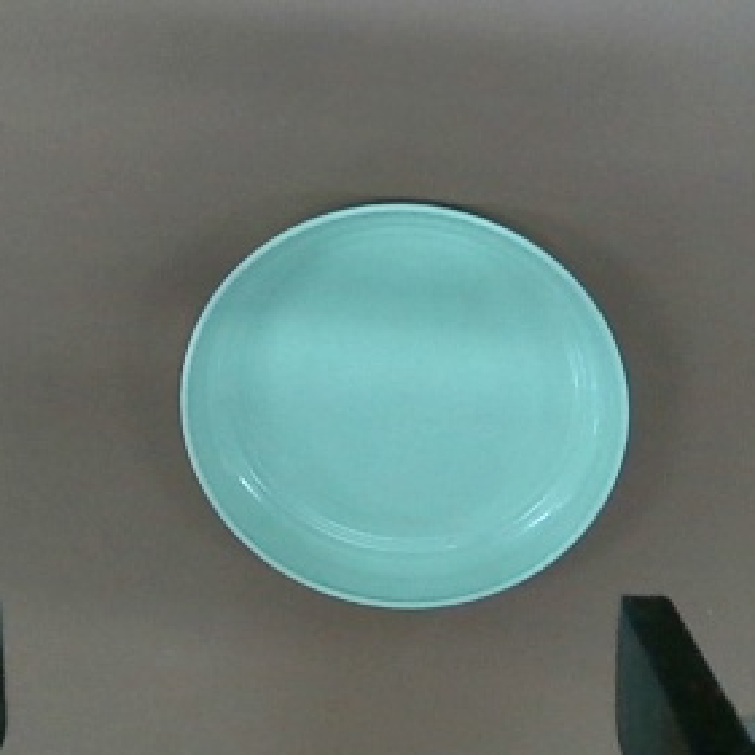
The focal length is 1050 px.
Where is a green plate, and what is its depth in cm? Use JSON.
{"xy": [404, 388], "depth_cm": 47.5}
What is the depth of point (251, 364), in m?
0.472
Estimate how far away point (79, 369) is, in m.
0.488
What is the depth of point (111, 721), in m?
0.548
